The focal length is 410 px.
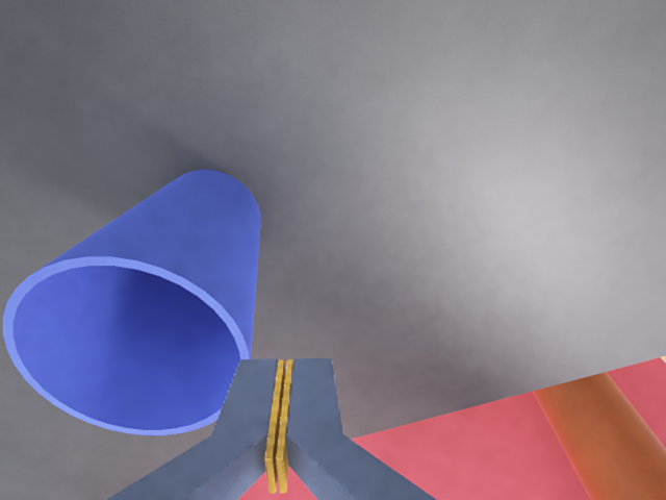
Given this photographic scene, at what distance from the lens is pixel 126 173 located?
22.5 cm

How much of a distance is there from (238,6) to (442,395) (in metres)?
0.28

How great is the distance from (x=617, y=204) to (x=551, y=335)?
99 mm

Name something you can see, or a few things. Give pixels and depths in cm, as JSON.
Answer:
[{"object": "cup", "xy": [142, 321], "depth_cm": 19.4}]

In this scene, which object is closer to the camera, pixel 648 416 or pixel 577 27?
pixel 577 27

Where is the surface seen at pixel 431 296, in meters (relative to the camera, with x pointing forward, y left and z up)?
(0.268, -0.064, -0.030)

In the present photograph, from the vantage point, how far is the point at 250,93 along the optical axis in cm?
20.5

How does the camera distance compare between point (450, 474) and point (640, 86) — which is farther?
point (450, 474)

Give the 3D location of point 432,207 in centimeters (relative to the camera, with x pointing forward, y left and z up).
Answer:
(23.7, -5.7, 2.4)

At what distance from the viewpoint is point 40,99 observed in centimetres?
20.6

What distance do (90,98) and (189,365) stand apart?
14.0 cm

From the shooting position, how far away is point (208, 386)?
16.9 centimetres

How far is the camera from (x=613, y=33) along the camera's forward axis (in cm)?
19.4

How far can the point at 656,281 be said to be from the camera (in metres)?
0.26

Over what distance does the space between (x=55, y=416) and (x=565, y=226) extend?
0.39m

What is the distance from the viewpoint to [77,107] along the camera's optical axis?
208 millimetres

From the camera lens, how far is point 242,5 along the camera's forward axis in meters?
0.19

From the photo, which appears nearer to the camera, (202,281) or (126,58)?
(202,281)
